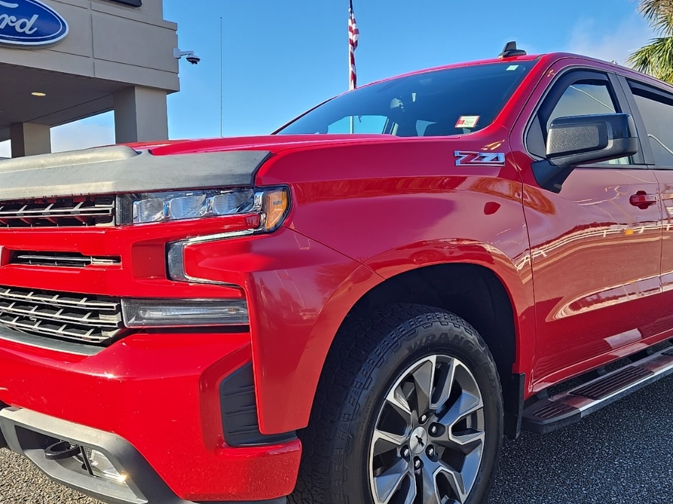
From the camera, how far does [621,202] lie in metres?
3.01

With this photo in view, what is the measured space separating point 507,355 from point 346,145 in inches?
42.5

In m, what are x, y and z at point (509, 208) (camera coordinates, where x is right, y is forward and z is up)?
(0.65, 2.44, 0.16)

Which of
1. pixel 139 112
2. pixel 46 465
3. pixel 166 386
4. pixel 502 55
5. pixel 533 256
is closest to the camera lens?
pixel 166 386

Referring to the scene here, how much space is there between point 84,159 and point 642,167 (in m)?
2.66

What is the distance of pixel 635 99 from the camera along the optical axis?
3.62m

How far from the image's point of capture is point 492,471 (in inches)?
91.9

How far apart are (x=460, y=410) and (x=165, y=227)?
117 centimetres

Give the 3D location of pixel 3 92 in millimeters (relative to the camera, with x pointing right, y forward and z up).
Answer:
(-6969, 14645, 3366)

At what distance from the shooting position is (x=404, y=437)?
2.10 meters

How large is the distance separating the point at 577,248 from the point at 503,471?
3.56 feet

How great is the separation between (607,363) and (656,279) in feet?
1.90

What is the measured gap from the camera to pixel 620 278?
118 inches

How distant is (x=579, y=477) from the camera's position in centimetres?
282

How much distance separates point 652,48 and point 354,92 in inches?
517

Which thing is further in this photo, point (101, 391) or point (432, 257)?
point (432, 257)

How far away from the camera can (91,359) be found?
1.86 m

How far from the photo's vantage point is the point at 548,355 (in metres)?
2.66

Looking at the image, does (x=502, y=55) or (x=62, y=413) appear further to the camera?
(x=502, y=55)

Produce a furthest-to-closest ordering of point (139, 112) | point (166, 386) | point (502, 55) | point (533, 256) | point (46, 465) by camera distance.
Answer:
1. point (139, 112)
2. point (502, 55)
3. point (533, 256)
4. point (46, 465)
5. point (166, 386)

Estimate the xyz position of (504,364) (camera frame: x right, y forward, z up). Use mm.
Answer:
(667, 2552, -447)

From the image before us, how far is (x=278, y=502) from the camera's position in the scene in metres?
1.81

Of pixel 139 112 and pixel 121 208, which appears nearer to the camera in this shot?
pixel 121 208
